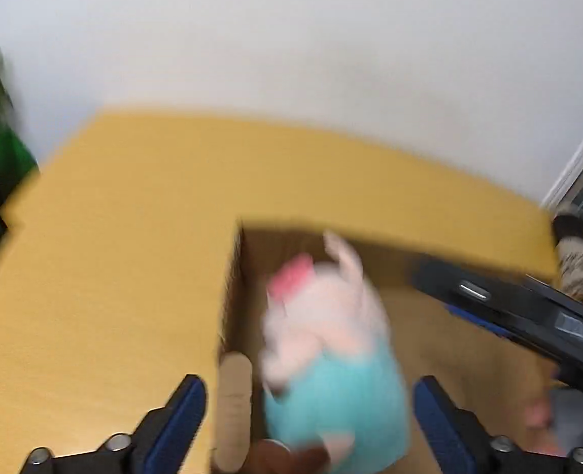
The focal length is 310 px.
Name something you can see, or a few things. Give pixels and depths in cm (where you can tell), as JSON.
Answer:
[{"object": "yellow-wood desk", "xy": [87, 299], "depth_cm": 24.0}, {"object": "teal outfit", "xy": [335, 360]}]

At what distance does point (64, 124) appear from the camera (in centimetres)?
58.3

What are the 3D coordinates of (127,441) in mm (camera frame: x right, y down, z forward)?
(-46, 53, 63)

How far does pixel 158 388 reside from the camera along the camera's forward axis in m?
0.201

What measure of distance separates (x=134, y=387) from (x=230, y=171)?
30.5 cm

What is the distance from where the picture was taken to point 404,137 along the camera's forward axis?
0.626m

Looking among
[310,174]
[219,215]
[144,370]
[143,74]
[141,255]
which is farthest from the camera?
[143,74]

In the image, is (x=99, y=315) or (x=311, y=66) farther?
(x=311, y=66)

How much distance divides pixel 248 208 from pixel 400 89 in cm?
42.0

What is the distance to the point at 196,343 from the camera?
23.5 cm

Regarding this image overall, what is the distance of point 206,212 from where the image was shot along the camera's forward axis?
13.88 inches

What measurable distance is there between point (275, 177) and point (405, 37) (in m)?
0.390

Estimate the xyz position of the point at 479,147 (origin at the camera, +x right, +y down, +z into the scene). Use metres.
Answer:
(0.424, -0.226, 0.616)

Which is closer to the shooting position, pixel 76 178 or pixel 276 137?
pixel 76 178

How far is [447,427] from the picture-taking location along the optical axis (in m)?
0.072

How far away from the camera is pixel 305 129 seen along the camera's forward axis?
0.583 m

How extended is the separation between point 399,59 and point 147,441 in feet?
2.154

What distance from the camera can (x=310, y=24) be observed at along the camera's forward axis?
49.2 centimetres
